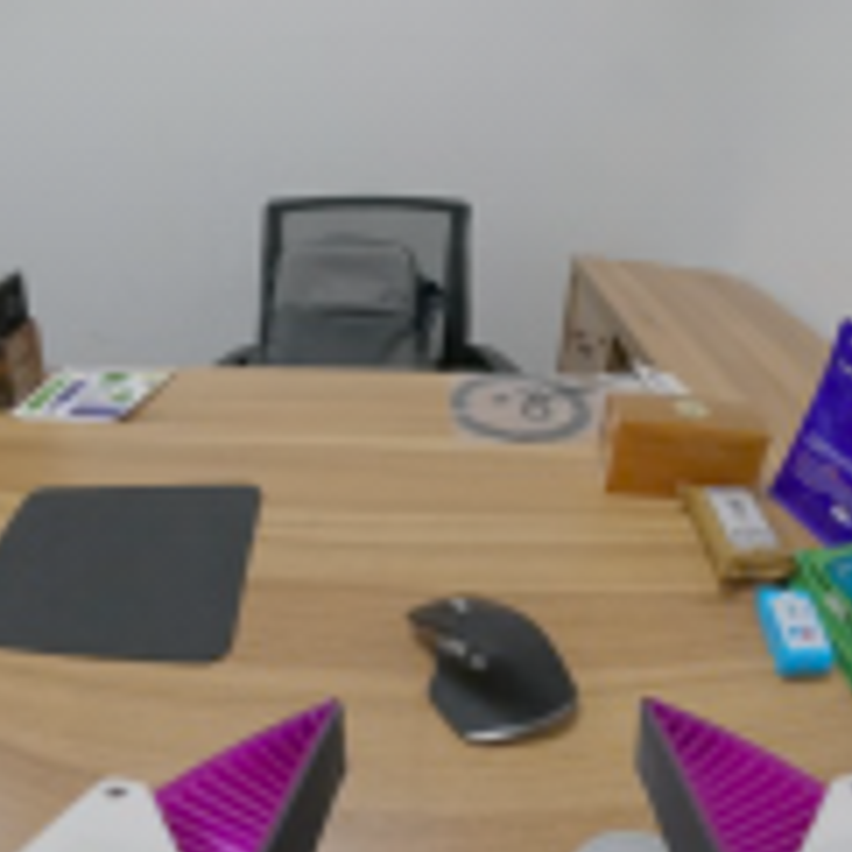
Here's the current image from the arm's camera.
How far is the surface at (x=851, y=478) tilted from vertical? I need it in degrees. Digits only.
10
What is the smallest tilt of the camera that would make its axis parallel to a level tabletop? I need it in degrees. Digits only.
29
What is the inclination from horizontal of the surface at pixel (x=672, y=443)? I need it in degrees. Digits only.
87
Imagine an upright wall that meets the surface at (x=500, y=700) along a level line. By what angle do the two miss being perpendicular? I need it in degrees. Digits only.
22
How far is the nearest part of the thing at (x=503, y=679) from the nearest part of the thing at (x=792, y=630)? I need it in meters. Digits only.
0.158
